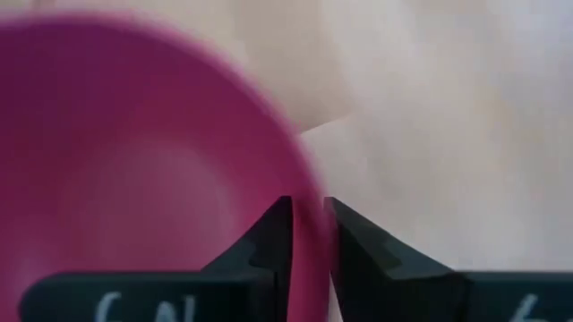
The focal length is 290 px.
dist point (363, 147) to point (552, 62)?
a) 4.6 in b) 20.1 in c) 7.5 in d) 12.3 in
a)
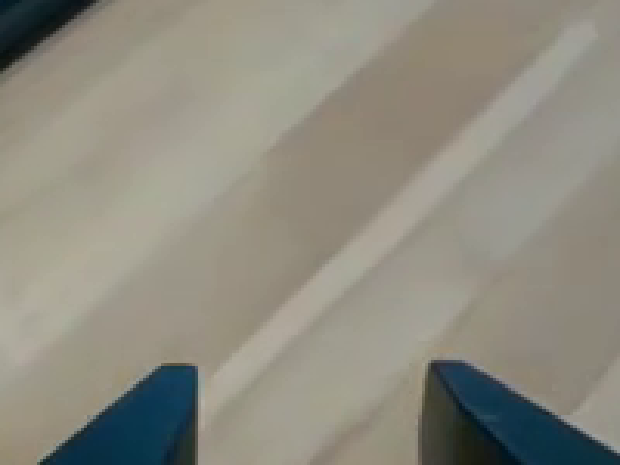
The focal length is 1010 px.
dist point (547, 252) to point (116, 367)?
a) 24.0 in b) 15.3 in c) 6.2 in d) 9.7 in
c)
